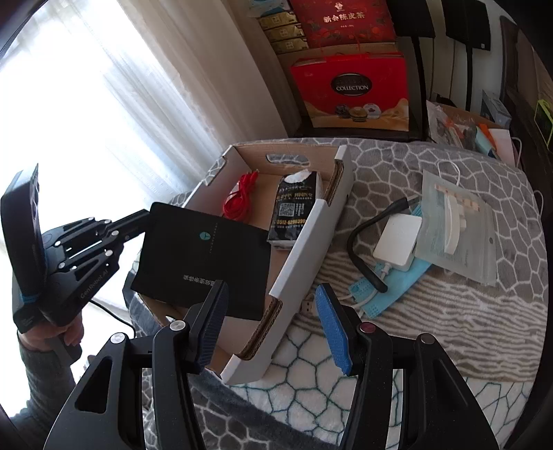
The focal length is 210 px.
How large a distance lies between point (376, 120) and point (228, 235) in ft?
1.89

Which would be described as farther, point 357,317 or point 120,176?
point 120,176

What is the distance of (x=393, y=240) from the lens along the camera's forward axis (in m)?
0.18

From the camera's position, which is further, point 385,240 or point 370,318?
point 385,240

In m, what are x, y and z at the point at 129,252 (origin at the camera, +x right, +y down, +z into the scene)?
(-0.396, 0.063, 0.494)

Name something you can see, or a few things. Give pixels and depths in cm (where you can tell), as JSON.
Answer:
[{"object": "white adapter", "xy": [397, 246], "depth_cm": 17.3}, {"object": "blue face mask", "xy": [385, 297], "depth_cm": 16.3}, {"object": "cardboard box", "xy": [304, 242], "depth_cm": 16.3}, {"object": "clear zip bag", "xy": [456, 235]}, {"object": "patterned blanket", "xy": [449, 312]}, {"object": "booklet", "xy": [204, 256], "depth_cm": 19.9}]

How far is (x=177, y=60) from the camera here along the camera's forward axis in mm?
274

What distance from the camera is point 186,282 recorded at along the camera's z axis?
18.5cm

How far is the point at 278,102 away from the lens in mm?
631

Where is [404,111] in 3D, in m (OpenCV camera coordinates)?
(0.376, -0.334, 0.445)

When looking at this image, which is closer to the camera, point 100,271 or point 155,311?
point 100,271

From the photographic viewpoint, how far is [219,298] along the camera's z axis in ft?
0.32

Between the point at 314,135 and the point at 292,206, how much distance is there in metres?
0.50

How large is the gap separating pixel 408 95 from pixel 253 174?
49.6 cm

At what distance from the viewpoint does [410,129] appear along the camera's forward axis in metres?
0.49

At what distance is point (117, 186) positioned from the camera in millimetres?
423

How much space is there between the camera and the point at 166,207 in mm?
199

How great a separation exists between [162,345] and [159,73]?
0.45 meters
